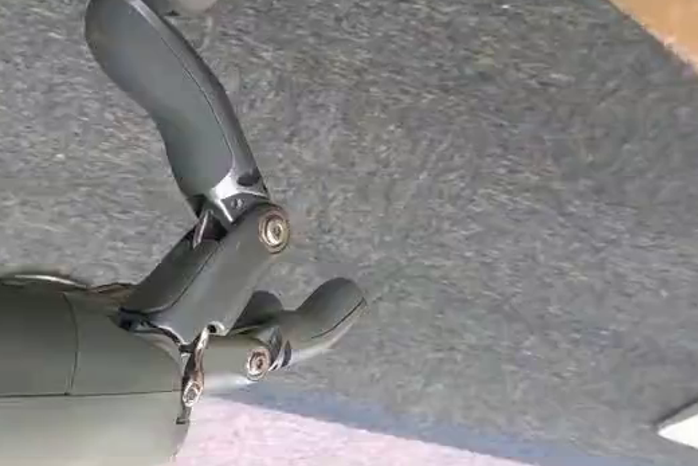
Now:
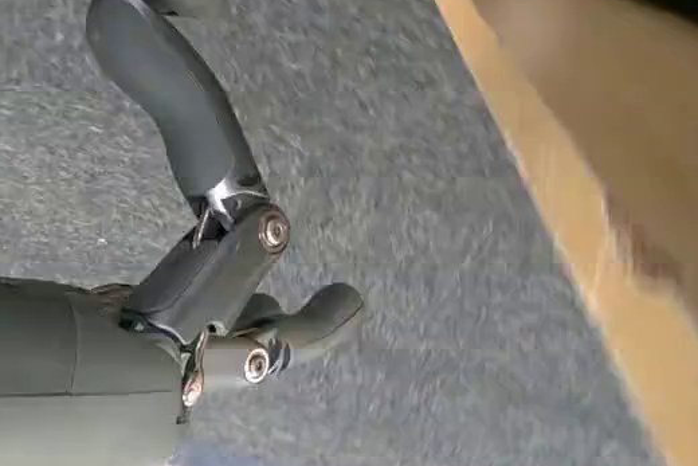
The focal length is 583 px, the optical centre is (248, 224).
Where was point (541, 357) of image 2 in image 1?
[480, 263]
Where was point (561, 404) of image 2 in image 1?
[493, 305]
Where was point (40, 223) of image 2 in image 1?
out of view
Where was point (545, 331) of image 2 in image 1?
[486, 239]
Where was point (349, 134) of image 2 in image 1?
[323, 48]
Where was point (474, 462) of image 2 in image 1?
[412, 359]
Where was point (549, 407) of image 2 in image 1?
[482, 307]
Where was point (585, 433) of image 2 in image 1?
[510, 329]
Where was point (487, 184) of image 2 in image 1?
[450, 100]
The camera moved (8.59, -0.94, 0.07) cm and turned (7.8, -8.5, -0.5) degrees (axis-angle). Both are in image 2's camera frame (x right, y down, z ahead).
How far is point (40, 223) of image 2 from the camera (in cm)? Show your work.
Same point in image 1: out of view, so can't triangulate
Estimated depth ~ 99.6 cm
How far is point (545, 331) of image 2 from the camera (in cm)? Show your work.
Same point in image 1: (486, 239)
Lens distortion: small
Without the rotation = (486, 239) rotated by (-7.8, 8.5, 0.5) degrees = (598, 326)
Shift in x = 598 - 545 = 53 px
Pixels from centre = 598 - 248 = 350 px
Depth = (focal length * move right - pixels from centre * move ahead) / shift = (583 * 8.59 - 350 * 0.07) / 53 = (5007.97 - 24.5) / 53 = 4983.47 / 53 = 94.0 cm
